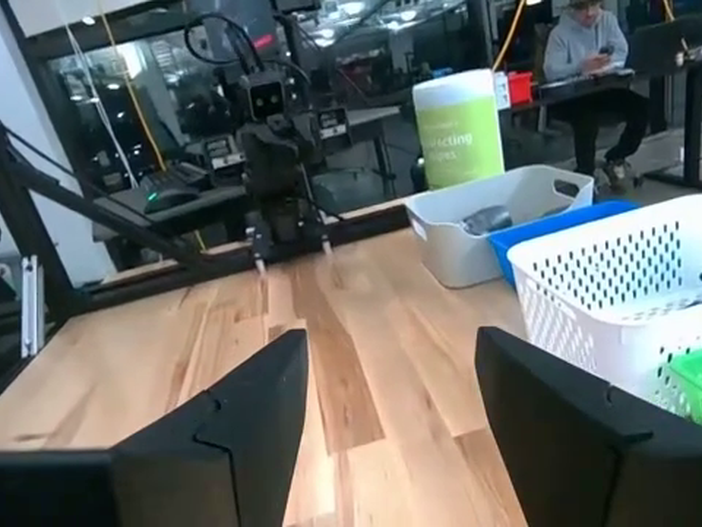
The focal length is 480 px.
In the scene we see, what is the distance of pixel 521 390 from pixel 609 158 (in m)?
3.57

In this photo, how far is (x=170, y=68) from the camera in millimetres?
3399

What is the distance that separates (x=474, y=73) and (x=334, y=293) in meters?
0.34

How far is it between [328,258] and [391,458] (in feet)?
1.38

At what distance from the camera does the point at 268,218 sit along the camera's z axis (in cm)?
74.2

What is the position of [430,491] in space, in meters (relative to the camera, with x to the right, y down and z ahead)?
(0.050, 0.141, 0.292)

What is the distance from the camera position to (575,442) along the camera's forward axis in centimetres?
6.7

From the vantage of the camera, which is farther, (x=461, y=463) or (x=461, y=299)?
(x=461, y=299)

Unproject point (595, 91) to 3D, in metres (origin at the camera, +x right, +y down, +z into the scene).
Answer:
(1.355, -0.951, 2.588)

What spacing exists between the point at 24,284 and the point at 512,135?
273.4cm

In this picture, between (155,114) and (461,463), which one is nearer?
(461,463)

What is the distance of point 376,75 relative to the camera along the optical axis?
325.2 cm

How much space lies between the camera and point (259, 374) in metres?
0.08

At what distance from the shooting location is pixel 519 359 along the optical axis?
0.09 m

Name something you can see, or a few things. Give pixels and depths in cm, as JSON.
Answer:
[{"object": "table", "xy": [360, 337], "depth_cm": 48.4}]

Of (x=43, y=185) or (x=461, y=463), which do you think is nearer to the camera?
(x=461, y=463)

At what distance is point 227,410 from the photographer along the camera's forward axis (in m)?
0.07

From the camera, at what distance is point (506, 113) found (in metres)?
2.27
